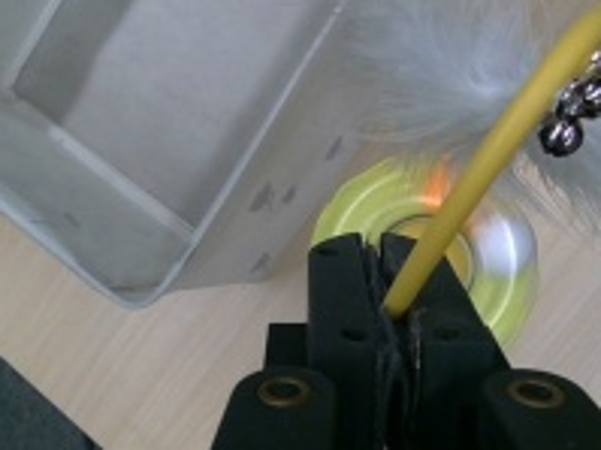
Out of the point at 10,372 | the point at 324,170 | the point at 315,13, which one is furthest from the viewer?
the point at 10,372

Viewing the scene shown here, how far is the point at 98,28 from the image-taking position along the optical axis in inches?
20.74

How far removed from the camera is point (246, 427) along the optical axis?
0.068 m

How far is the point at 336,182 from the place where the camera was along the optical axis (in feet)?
1.568

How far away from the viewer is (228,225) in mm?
326

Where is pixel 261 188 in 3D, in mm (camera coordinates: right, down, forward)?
(-20, -18, 340)

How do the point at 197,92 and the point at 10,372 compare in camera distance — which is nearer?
the point at 197,92

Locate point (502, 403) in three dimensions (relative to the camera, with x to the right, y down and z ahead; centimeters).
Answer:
(2.2, 2.0, 7.1)

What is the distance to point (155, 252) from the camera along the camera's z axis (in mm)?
426

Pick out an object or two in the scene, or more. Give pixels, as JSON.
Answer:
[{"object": "open-topped box", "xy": [49, 167]}, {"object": "white feather", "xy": [460, 61]}]

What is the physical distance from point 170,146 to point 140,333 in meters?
0.149

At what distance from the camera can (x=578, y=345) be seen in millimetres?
440

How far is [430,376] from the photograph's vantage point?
0.273 ft

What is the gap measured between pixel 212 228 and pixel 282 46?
0.736ft

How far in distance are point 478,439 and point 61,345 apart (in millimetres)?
517

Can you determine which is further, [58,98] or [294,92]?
[58,98]

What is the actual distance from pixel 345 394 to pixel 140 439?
0.477m

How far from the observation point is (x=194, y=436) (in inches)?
19.96
